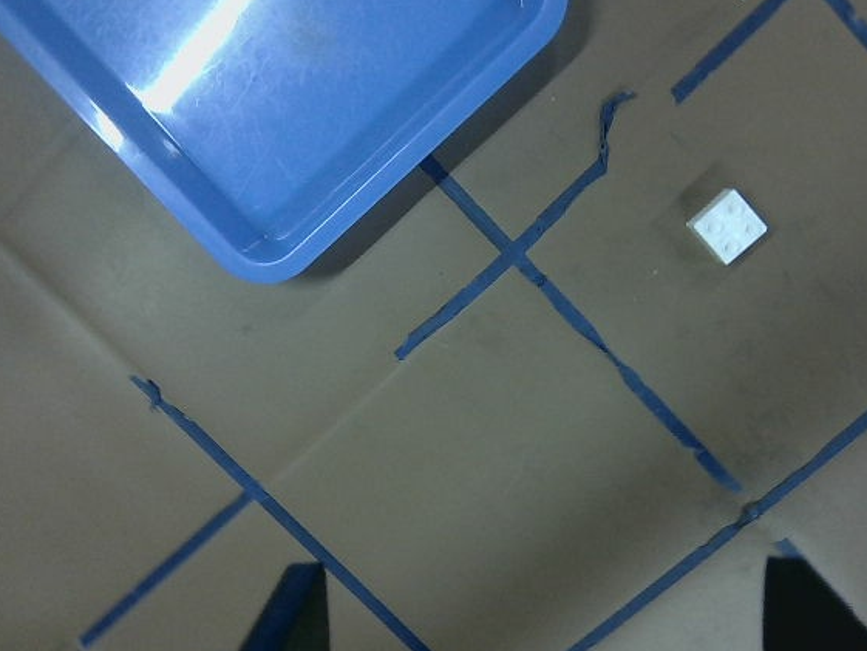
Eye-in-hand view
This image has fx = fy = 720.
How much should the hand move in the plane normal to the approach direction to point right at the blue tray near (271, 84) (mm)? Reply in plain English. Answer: The in-plane displacement from the gripper axis to the blue tray near (271, 84) amounts to 146mm left and 168mm up.
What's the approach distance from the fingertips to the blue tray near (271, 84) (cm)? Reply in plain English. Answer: In the gripper's forward direction, the gap from the tips to the blue tray near (271, 84) measures 30.2cm.
